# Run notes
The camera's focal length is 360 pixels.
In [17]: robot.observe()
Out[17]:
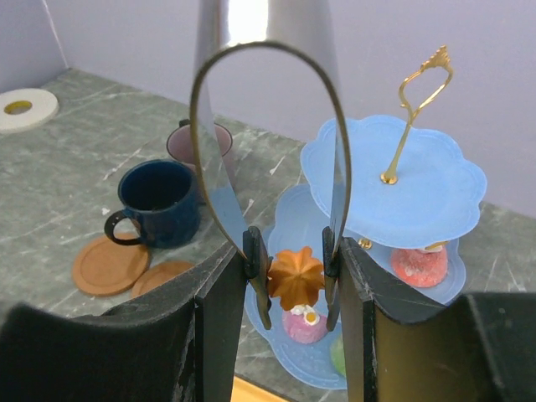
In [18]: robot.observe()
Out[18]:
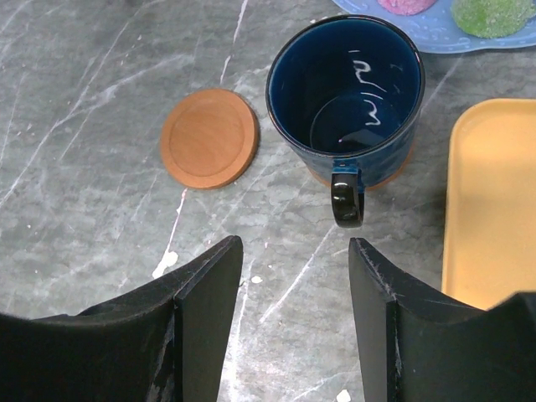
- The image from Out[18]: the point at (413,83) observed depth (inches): 7.8
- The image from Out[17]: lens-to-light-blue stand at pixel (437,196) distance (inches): 11.5
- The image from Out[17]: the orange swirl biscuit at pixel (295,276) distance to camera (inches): 5.5
